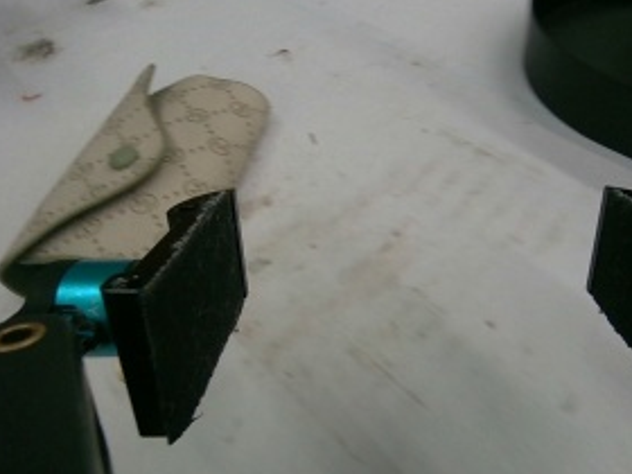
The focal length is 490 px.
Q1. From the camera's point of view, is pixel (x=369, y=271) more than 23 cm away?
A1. No

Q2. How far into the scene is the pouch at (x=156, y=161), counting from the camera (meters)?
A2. It's roughly 0.178 m from the lens.

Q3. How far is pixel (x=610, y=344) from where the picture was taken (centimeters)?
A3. 13.5 cm, roughly.

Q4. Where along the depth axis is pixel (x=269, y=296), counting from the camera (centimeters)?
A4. 17.0 cm.

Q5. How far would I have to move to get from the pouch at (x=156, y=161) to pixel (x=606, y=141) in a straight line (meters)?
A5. Around 0.170 m.

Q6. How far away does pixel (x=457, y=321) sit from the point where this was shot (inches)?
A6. It's roughly 5.9 in from the lens.

